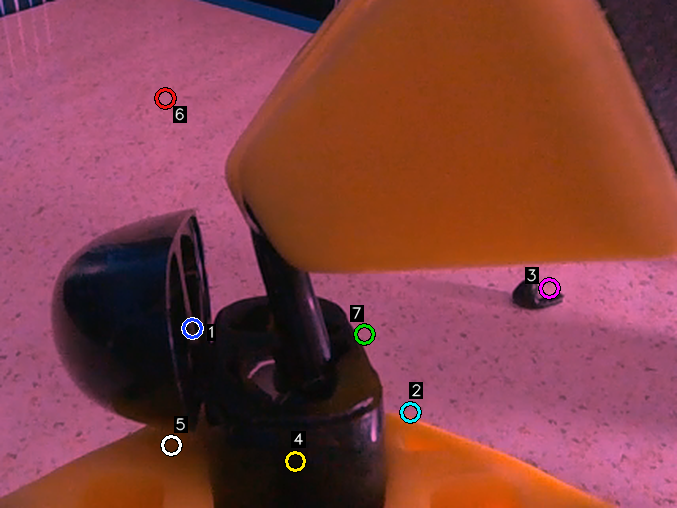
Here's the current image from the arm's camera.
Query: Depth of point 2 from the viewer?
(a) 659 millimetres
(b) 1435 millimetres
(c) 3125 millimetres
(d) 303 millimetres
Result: (d)
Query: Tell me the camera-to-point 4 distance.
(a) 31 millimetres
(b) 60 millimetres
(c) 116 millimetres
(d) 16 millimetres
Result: (b)
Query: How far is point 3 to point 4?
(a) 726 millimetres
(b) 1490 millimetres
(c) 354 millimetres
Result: (c)
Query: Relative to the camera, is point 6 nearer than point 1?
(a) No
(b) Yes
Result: (a)
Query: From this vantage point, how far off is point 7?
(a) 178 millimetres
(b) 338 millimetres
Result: (b)
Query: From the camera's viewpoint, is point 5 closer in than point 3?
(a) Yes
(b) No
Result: (a)
